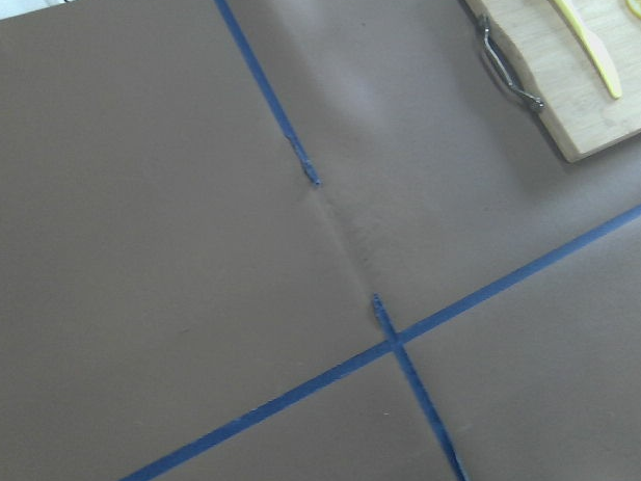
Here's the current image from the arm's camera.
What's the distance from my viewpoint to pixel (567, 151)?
Around 459 millimetres.
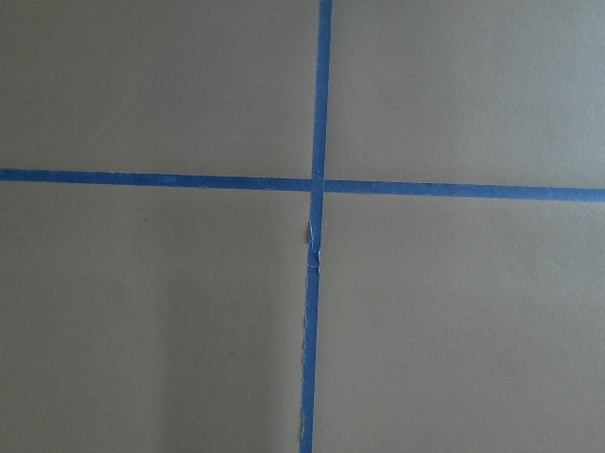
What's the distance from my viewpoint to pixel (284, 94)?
Around 351 millimetres.
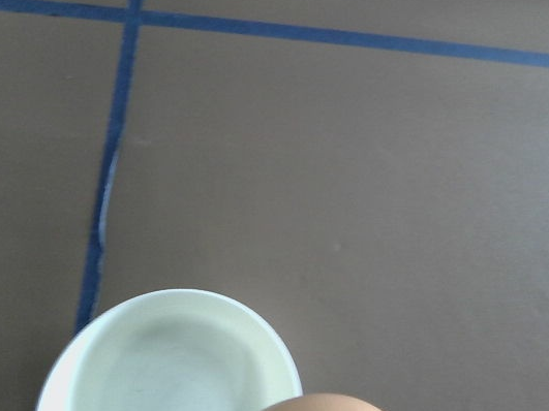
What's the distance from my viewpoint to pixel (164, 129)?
Around 319 millimetres.
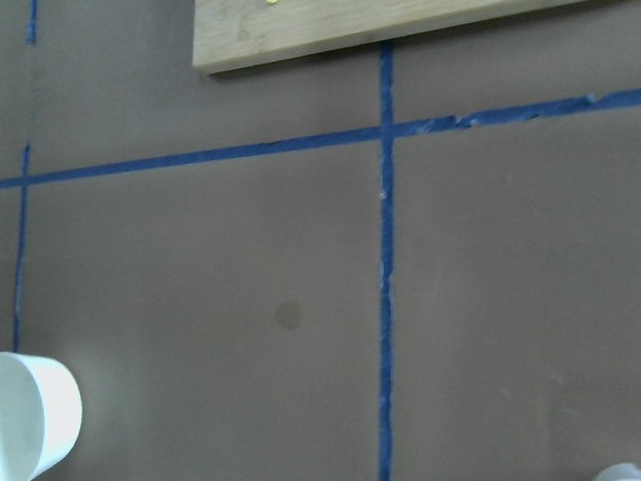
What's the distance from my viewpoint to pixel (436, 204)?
Around 345 millimetres.
